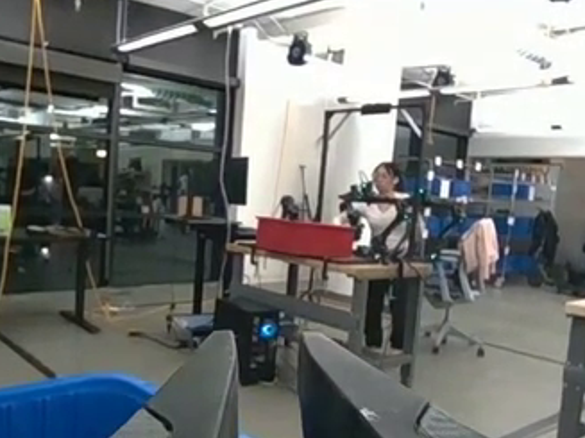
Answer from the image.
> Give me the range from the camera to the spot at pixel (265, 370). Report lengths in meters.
Somewhere near 3.669 meters.
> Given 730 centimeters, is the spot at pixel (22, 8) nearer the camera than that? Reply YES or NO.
YES.
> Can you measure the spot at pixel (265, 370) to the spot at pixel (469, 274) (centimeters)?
Just about 200.4 centimeters.
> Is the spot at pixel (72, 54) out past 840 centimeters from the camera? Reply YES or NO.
NO.
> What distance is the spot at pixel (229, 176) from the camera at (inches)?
The spot at pixel (229, 176) sits about 179.3 inches away.
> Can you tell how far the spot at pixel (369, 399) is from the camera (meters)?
It's 0.078 meters away.
